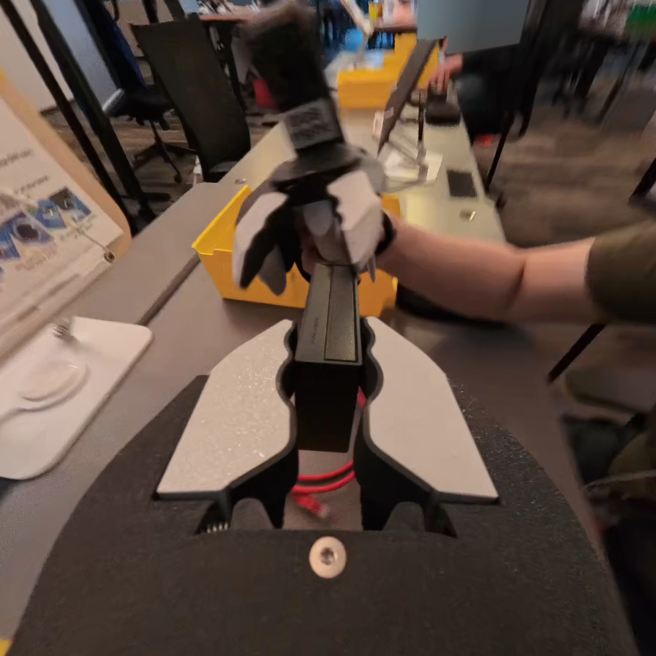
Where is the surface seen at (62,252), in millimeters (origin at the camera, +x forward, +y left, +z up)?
(324, 275, 78)

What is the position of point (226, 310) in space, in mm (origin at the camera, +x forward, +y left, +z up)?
(496, 162, 28)

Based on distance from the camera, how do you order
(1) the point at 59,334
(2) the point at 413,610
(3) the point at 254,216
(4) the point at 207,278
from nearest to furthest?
(2) the point at 413,610, (3) the point at 254,216, (1) the point at 59,334, (4) the point at 207,278

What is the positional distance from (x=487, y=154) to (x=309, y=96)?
331.8 cm

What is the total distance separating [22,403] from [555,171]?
3463 millimetres

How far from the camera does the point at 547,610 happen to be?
0.042 metres

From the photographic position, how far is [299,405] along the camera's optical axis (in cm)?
11.4

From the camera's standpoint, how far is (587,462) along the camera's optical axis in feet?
1.457

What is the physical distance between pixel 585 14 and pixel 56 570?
5726 millimetres

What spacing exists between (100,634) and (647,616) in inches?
21.17

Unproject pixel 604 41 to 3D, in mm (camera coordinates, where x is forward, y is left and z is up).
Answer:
(3347, -2927, 3018)

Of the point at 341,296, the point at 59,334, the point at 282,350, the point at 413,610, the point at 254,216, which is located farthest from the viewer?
the point at 59,334

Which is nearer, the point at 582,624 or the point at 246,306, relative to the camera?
the point at 582,624

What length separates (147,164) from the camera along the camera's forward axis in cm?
288.1

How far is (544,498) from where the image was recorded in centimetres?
6.0

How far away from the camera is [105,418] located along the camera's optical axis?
1.198 feet

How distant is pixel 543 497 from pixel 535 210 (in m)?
2.665

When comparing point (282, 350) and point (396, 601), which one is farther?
point (282, 350)

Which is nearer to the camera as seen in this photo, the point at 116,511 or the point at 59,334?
the point at 116,511

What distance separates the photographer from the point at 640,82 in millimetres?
2975

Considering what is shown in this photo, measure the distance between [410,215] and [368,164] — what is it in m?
0.532

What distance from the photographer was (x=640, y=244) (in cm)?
33.1

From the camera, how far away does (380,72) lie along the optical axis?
150.0 centimetres
